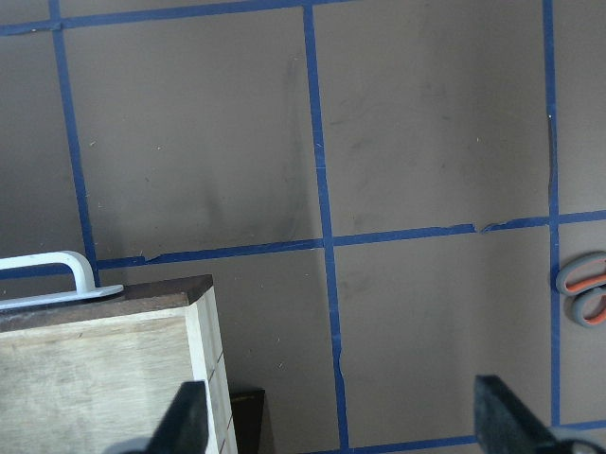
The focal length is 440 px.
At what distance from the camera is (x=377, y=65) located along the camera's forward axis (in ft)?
1.421

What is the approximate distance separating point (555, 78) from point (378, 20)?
18.8 cm

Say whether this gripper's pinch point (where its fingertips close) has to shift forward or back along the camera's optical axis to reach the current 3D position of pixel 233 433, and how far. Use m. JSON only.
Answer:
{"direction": "forward", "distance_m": 0.185}

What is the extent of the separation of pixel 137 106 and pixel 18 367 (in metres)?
0.253

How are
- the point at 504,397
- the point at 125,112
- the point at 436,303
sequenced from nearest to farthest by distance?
1. the point at 504,397
2. the point at 125,112
3. the point at 436,303

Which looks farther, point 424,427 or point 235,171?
point 424,427

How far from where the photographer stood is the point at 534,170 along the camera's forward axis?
45.3 centimetres

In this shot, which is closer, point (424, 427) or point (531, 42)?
point (531, 42)

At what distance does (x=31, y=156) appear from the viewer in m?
0.435

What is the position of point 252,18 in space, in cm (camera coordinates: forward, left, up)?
(42.3, 5.0, 20.3)

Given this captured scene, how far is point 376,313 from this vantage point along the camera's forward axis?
18.45 inches

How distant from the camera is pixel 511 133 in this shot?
0.447 metres

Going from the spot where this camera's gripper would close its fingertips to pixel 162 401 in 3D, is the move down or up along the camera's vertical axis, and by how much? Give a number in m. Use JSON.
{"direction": "down", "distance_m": 0.077}

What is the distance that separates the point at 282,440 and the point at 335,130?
34.0 cm

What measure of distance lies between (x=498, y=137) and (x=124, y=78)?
37.7cm

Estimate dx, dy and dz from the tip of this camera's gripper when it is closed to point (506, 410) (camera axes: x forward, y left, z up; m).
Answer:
(-0.038, -0.044, 0.007)

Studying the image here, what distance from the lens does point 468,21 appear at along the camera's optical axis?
430mm

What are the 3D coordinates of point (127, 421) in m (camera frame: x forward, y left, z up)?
(0.343, 0.138, -0.151)

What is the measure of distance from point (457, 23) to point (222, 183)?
280mm

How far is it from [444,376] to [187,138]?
37.2 cm

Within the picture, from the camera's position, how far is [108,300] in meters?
0.294

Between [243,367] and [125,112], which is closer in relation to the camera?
[125,112]

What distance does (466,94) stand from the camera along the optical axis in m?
0.440

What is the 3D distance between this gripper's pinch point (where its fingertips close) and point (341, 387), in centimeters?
34.0

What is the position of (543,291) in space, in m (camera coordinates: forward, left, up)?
(0.471, -0.257, -0.068)

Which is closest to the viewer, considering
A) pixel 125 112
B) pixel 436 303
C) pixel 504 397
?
pixel 504 397

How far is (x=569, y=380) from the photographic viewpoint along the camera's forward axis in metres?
0.486
